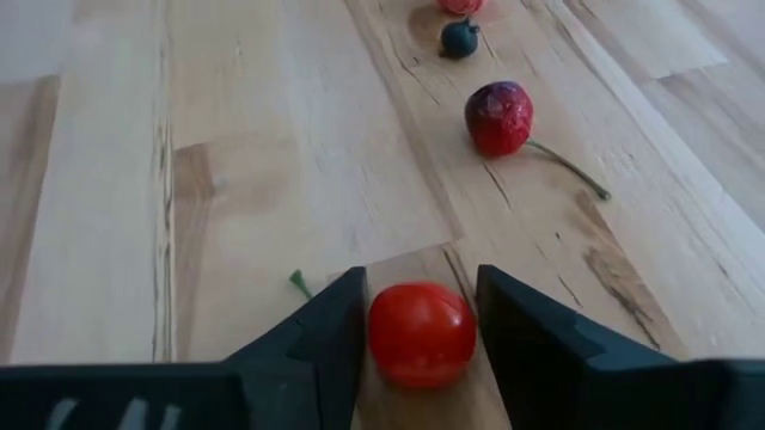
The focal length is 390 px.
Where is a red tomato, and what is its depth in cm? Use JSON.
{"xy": [421, 315], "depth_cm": 9.2}
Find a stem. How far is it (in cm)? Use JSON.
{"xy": [601, 191], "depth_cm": 12.7}
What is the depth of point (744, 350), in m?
0.102
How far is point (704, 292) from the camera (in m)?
0.109
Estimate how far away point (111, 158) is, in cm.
14.1
